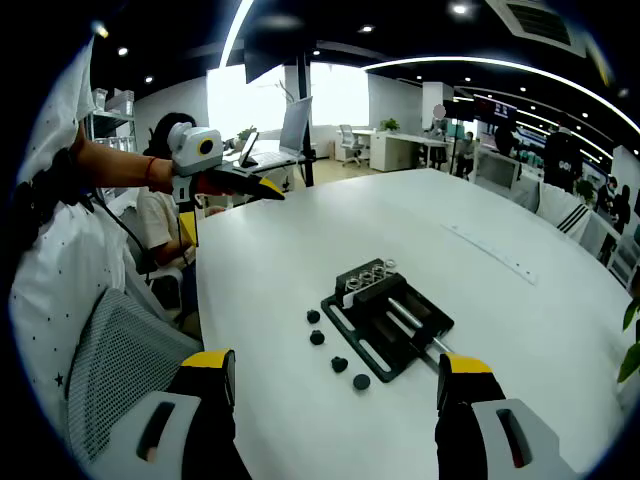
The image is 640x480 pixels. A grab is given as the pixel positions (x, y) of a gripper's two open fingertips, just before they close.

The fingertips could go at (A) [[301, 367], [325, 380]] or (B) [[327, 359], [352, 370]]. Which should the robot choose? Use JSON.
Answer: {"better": "B", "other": "misses"}

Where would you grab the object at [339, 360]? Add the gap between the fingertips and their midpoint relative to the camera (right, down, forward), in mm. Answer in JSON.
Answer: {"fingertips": [[322, 365], [357, 365]], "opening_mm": 41, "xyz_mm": [11, 131, 227]}

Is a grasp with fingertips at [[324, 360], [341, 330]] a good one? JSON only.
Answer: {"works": false, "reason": "misses"}

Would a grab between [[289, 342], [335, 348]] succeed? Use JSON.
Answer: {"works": false, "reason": "slips"}

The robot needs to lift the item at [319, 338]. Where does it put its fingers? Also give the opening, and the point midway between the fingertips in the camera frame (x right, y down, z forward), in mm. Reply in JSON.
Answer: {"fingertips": [[302, 341], [332, 337]], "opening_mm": 39, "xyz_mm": [-17, 109, 258]}

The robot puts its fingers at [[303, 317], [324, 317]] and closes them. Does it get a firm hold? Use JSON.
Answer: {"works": true}

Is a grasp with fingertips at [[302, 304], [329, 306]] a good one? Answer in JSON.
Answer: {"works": false, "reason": "misses"}

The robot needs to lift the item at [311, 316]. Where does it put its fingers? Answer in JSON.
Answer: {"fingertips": [[300, 320], [327, 316]]}

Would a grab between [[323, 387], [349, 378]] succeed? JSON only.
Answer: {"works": false, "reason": "finger_hits_object"}

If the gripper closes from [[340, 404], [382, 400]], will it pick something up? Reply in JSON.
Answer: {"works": false, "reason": "misses"}

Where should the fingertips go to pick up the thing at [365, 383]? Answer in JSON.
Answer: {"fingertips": [[344, 380], [378, 387]]}

